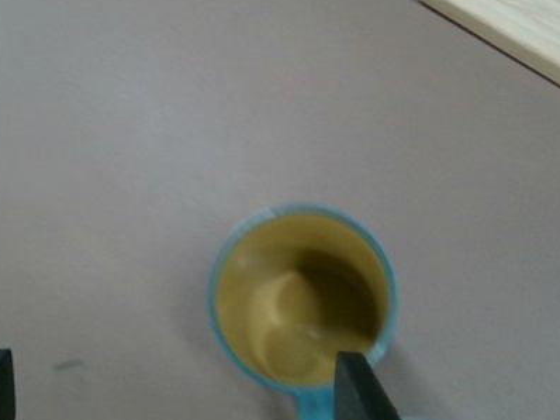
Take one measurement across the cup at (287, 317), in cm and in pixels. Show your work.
Real size ≈ 9.1 cm
Endpoints: (210, 283), (379, 359)
Apparent size = √((379 − 210)² + (359 − 283)²) = 185 px
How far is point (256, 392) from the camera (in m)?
0.314
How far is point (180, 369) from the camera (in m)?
0.329
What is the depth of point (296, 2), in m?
0.435
